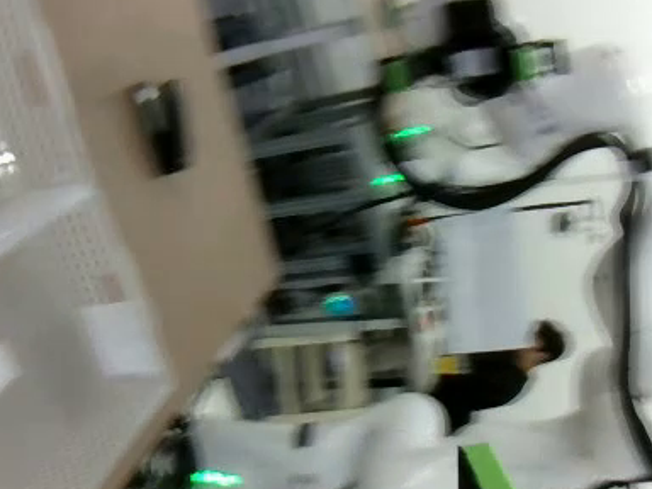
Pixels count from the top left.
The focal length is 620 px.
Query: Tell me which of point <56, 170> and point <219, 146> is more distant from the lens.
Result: Point <219, 146>.
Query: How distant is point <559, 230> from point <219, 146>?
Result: Roughly 254.8 cm.
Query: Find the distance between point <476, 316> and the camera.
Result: Roughly 253.8 cm.
